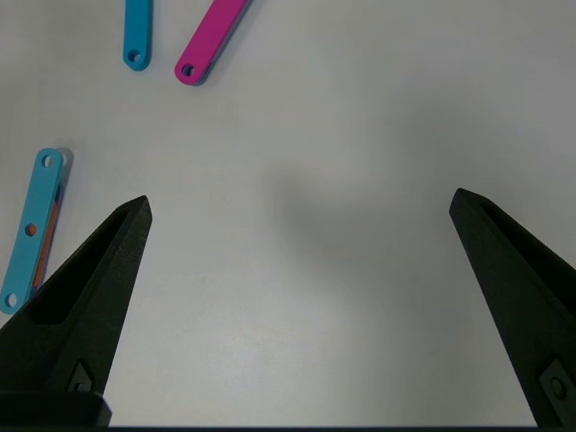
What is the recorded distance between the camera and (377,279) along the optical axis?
247 millimetres

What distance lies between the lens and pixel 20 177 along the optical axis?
283mm

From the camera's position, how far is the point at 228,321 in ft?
0.83

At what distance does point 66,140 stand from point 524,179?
0.31m

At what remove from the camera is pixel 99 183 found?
275 millimetres

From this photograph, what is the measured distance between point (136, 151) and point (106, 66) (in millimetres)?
72

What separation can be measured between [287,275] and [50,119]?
0.699ft

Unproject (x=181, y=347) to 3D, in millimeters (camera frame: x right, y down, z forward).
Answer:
(-71, 87, 255)

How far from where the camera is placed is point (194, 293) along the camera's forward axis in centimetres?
25.8

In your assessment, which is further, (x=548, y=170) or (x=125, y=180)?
(x=125, y=180)

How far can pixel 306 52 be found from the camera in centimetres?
27.1

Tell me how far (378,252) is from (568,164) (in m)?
0.13

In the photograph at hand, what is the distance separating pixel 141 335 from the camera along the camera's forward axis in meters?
0.26

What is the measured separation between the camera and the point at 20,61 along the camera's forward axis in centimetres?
29.5

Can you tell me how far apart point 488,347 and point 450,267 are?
51mm

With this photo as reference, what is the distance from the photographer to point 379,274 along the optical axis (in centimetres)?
24.8

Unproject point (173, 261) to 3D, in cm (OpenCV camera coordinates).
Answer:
(-7.9, 3.1, 26.2)

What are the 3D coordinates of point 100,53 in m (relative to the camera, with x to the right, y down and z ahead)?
(-0.141, -0.122, 0.288)

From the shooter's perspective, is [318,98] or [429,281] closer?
[429,281]

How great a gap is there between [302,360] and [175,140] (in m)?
0.17
